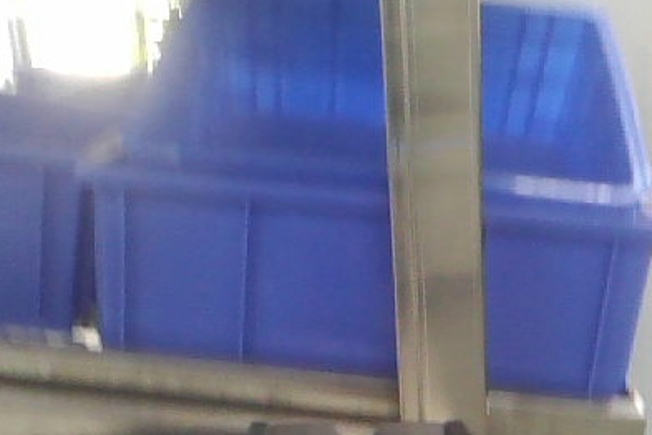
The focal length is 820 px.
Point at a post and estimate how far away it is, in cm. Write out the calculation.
Pixel: (435, 150)
Edge pixels: (389, 158), (480, 156)
Size in pixels = sqrt((480 - 389)^2 + (158 - 156)^2) = 91 px
Real size ≈ 6.2 cm
Distance = focal length * real size / size in pixels = 820 * 6.2 / 91 = 55.9 cm
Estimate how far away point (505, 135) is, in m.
0.909
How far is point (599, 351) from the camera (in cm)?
66.8
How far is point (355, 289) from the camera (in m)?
0.663
